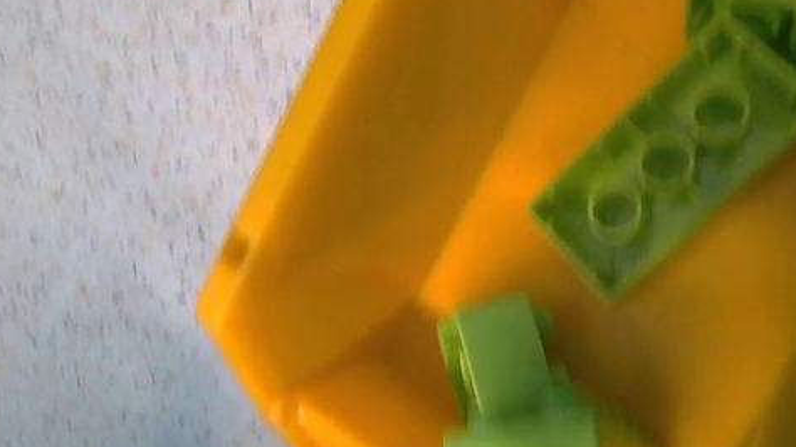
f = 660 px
> How far should the jaws open to grab the green brick at (x=731, y=106) (mm)? Reply in plain English.
31 mm, roughly.
> What's the real length of the green brick at (x=731, y=106), longest dimension (mm)? Reply in plain English.
It's about 63 mm long.
